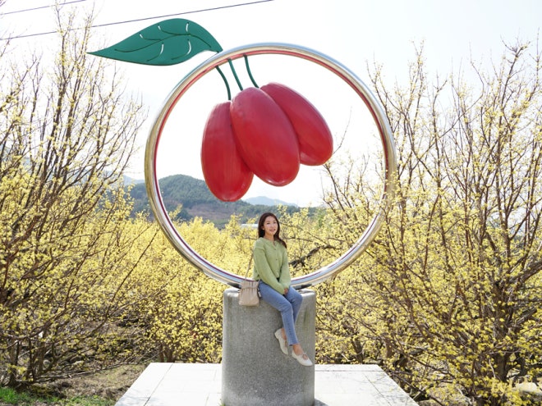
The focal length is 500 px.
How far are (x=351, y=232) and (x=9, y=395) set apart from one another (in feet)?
19.7

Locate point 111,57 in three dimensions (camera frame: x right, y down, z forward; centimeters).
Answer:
(-145, -132, 450)

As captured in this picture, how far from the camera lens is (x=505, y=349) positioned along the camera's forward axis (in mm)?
5521

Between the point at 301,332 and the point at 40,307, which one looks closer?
the point at 301,332

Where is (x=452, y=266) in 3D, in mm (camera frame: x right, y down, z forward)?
(2161, 765, 5905)

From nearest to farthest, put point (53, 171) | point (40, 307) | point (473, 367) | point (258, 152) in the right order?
point (258, 152)
point (473, 367)
point (53, 171)
point (40, 307)

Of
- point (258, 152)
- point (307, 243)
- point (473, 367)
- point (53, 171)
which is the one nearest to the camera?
point (258, 152)

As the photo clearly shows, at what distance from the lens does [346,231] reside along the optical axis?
728 cm

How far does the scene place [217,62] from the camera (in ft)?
15.2

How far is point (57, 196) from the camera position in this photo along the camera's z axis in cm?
604

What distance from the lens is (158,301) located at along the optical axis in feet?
37.8

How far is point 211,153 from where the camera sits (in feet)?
14.5

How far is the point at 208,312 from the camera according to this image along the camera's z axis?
10410 mm

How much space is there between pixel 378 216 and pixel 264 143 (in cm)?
152

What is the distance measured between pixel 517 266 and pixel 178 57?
4.35 m

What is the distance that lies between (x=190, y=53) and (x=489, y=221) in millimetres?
3965

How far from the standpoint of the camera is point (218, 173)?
4.42 m

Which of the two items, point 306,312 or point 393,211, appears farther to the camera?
point 393,211

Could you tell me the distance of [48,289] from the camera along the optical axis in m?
8.01

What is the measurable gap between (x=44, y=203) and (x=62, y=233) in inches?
47.2

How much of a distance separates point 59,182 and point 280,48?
3.32 metres

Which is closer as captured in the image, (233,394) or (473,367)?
(233,394)

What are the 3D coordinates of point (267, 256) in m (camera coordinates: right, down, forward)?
(-0.03, 0.48, 4.42)
